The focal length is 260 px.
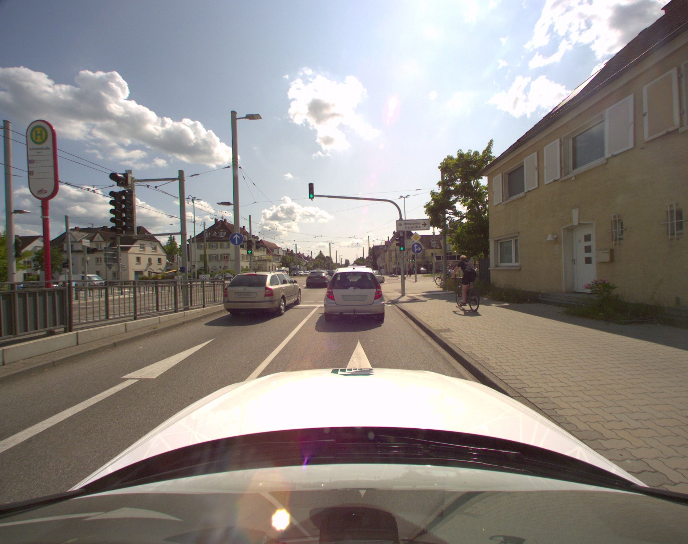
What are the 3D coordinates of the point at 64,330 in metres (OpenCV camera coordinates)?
(-5.39, 1.12, 4.89)

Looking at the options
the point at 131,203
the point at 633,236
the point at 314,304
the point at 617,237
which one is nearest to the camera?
the point at 633,236

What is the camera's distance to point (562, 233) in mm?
8650

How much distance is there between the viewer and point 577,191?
8.01m

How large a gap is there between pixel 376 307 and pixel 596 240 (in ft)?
22.0

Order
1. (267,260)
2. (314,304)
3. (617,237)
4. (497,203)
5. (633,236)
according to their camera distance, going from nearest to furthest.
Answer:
(633,236)
(617,237)
(314,304)
(497,203)
(267,260)

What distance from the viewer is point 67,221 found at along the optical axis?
25.9 m

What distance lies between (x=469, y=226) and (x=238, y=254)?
206ft

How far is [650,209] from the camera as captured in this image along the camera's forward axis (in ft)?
20.3

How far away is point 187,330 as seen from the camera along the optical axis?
21.3 feet

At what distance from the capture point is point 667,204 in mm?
5824

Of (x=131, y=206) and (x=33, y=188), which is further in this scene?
(x=131, y=206)

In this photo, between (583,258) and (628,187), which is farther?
(583,258)

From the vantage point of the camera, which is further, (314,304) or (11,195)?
(11,195)

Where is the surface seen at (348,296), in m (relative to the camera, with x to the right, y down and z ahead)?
(0.00, 0.70, 7.08)

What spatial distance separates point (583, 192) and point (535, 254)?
2650mm

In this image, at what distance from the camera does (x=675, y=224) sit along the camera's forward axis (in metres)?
5.82

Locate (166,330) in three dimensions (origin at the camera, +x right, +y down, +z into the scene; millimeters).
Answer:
(-4571, 1476, 6441)

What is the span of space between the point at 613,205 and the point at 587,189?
95 cm

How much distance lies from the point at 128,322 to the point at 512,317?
9334mm

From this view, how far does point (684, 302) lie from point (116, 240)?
7998cm

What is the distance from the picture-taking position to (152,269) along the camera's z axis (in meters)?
62.1

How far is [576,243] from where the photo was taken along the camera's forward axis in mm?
8511
